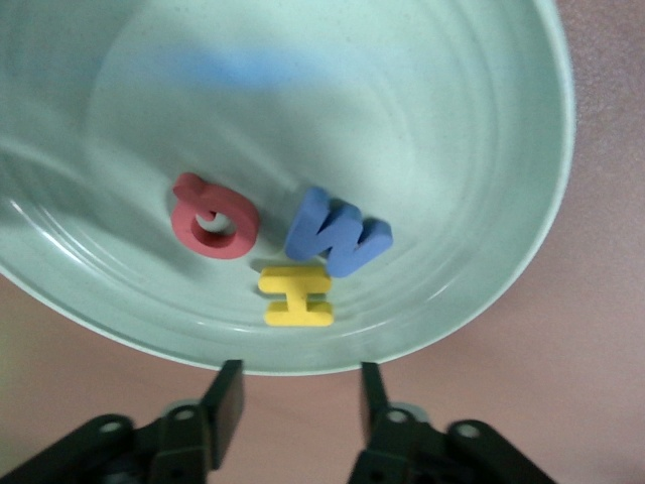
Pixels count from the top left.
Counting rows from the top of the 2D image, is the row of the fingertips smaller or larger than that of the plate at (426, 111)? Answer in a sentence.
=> The row number is larger for the fingertips.
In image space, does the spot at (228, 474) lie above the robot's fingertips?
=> No.
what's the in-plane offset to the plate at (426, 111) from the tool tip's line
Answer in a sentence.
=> Aiming the tool tip at the plate at (426, 111) without moving forward requires 4.2 centimetres to the right and 10.8 centimetres up.
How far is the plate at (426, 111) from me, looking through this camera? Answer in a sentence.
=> From the viewpoint of this photo, the plate at (426, 111) is 12.3 centimetres away.
